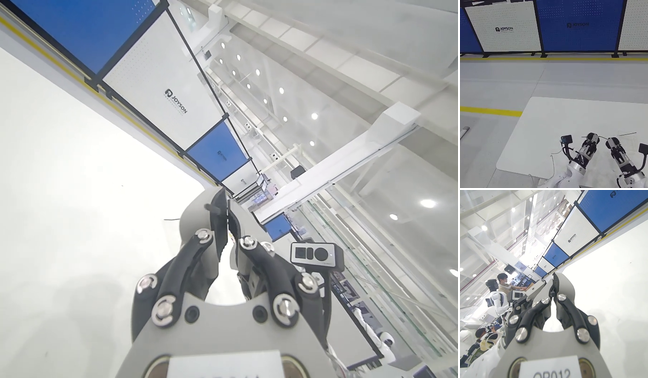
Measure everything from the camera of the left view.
Question: Which is the closer of the two, the spot at pixel (x=371, y=207) or the spot at pixel (x=231, y=160)?
A) the spot at pixel (x=231, y=160) B) the spot at pixel (x=371, y=207)
Answer: A) the spot at pixel (x=231, y=160)

Question: I'd like the distance from the camera to the spot at pixel (x=286, y=80).
A) 3.83 m B) 6.56 m C) 11.24 m
Answer: A) 3.83 m

Question: Estimate depth: the spot at pixel (x=48, y=60).
A) 0.61 m B) 1.26 m
Answer: B) 1.26 m

Question: Please give distance of the spot at pixel (x=231, y=160) from the spot at pixel (x=371, y=207).
A) 3.40 m B) 1.55 m
Answer: A) 3.40 m

